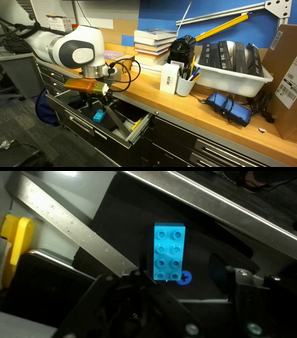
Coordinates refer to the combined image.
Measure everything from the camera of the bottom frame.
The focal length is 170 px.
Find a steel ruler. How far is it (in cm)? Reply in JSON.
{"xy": [69, 226], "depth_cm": 20.3}
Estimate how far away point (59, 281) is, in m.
0.226
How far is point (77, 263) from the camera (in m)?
0.222
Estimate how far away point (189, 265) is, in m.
0.221
